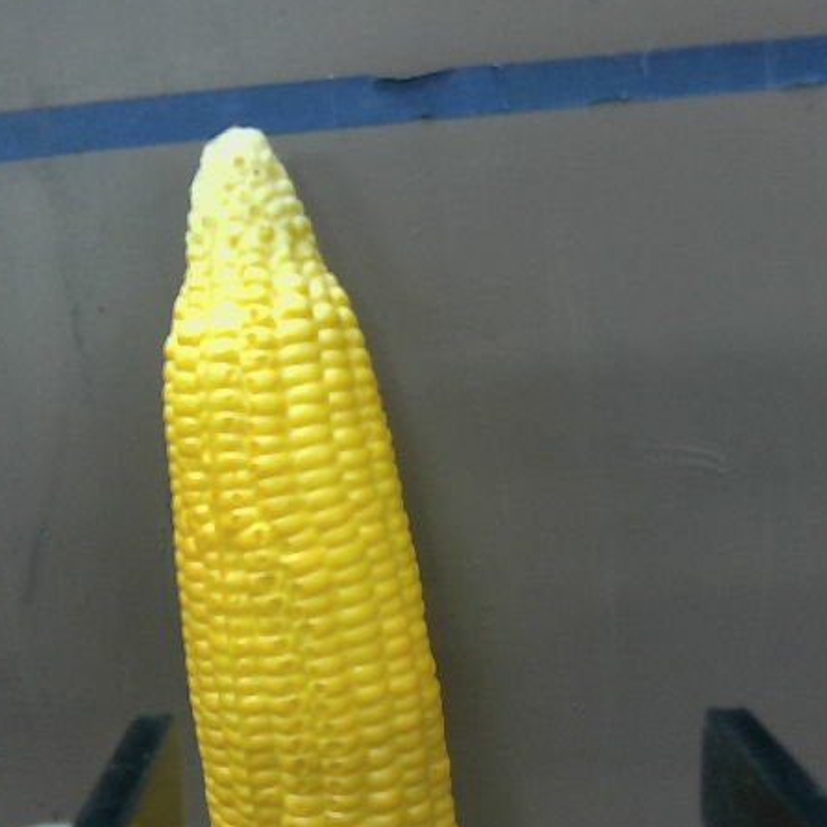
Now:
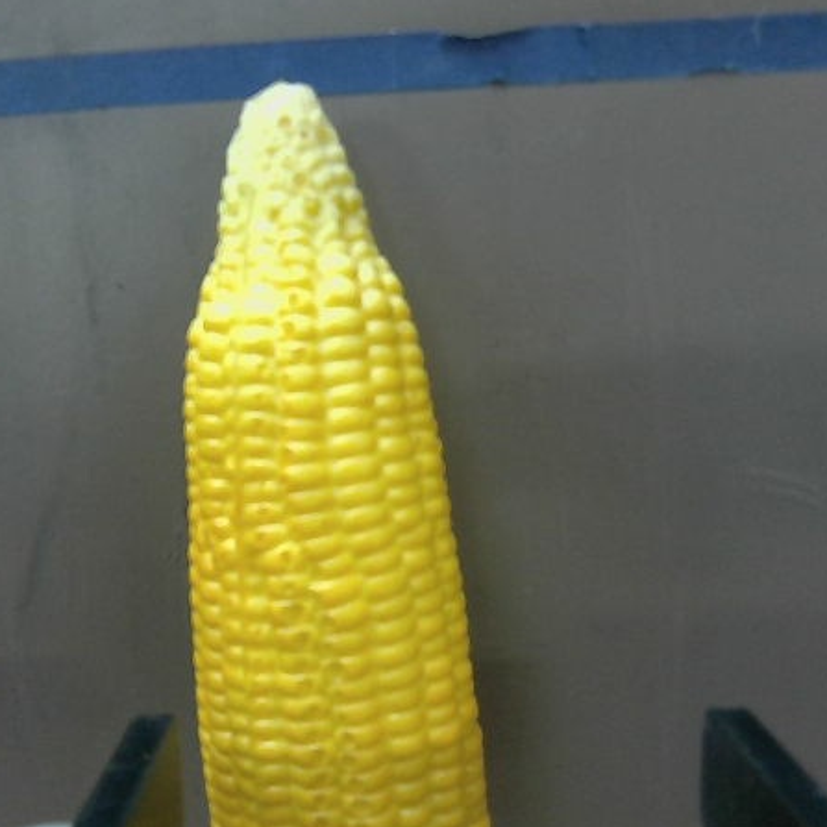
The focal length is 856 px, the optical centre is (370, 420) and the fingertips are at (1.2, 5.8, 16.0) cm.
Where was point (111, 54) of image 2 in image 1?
[84, 105]
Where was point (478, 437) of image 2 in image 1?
[422, 426]
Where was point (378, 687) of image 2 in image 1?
[344, 644]
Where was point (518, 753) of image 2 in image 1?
[475, 711]
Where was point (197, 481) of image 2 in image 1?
[178, 476]
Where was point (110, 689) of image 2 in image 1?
[107, 676]
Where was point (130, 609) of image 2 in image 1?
[123, 599]
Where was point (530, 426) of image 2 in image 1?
[468, 414]
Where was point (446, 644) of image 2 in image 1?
[401, 606]
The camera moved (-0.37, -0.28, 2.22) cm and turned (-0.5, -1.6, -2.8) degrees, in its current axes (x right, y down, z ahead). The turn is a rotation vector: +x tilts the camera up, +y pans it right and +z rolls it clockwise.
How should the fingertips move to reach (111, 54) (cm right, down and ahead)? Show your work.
In image 1: (84, 105)
Lens distortion: small
Corrected for the turn = (84, 105) rotated by (0.5, 1.6, 2.8) degrees = (125, 86)
Disparity in y = 86 - 54 = 32 px
Pixels from centre = 86 - 420 = -334 px
Depth = (focal length · move down - pixels from centre · move ahead) / disparity = (856 · (-0.28) - (-334) · 2.22) / 32 = (-239.68 - (-741.48)) / 32 = 501.8 / 32 = 15.7 cm
Right of the camera = (x - centre x) · depth / focal length = (111 - 370) · 15.7 / 856 = -4.8 cm
Down from the camera = (y - centre y) · depth / focal length = (54 - 420) · 15.7 / 856 = -6.7 cm
From the fingertips = (right, down, depth) - fingertips = (-4.8, -6.7, 15.7) - (1.2, 5.8, 16.0) = (-6.0, -12.5, -0.3) cm
Is that point where the fingertips would close? no
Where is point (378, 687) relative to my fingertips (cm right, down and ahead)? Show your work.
In image 1: (344, 644)
Lens distortion: small
Corrected for the turn = (344, 644) rotated by (0.5, 1.6, 2.8) degrees = (357, 635)
Disparity in y = 635 - 687 = -52 px
Pixels from centre = 635 - 420 = 215 px
Depth = (focal length · move down - pixels from centre · move ahead) / disparity = (856 · (-0.28) - 215 · 2.22) / (-52) = (-239.68 - 477.3) / (-52) = -716.98 / (-52) = 13.8 cm
Right of the camera = (x - centre x) · depth / focal length = (378 - 370) · 13.8 / 856 = 0.1 cm
Down from the camera = (y - centre y) · depth / focal length = (687 - 420) · 13.8 / 856 = 4.3 cm
From the fingertips = (right, down, depth) - fingertips = (0.1, 4.3, 13.8) - (1.2, 5.8, 16.0) = (-1.1, -1.5, -2.2) cm
Is that point where the fingertips would close? maybe
